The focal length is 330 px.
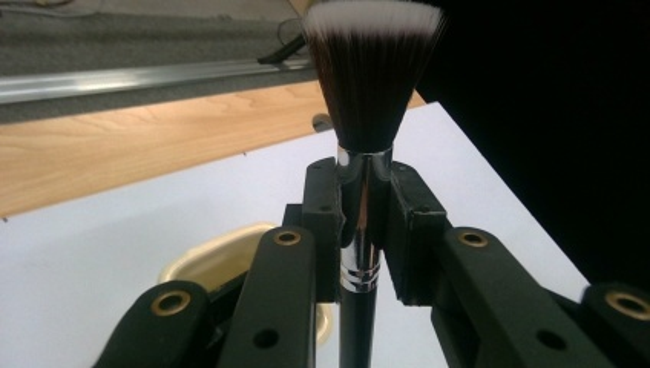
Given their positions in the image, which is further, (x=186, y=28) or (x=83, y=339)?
(x=186, y=28)

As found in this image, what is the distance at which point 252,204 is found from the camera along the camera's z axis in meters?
0.34

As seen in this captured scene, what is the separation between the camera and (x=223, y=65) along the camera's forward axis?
1.42 metres

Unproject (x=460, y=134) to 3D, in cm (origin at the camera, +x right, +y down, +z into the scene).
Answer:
(23.6, -8.8, 58.0)

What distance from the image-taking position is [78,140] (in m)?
0.32

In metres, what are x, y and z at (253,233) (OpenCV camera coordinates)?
(-0.044, 0.031, 0.207)

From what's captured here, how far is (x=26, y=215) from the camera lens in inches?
10.01

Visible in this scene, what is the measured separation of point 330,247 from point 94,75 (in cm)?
138.3

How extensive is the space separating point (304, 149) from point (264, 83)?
3.838 feet

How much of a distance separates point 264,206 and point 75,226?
0.16 metres

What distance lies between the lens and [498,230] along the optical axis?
1.592 feet

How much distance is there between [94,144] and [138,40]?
1226 millimetres

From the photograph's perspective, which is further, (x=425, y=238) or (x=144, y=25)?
(x=144, y=25)

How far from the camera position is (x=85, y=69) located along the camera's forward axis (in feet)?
3.76

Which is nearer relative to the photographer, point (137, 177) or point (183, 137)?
point (137, 177)

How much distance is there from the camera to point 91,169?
0.31 meters

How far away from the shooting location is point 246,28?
161.8cm
